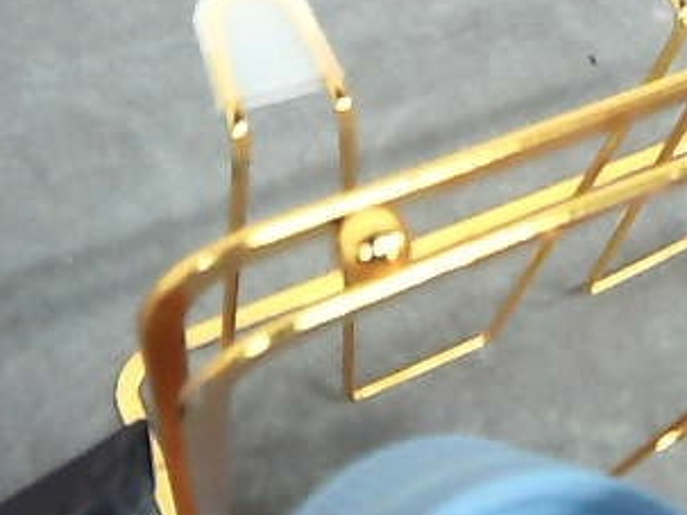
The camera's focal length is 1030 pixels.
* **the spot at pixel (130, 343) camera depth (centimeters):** 29.9
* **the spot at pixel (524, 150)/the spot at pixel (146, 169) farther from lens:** spot at pixel (146, 169)
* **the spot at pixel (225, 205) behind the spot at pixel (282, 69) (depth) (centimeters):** 15.8
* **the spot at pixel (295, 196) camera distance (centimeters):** 32.4
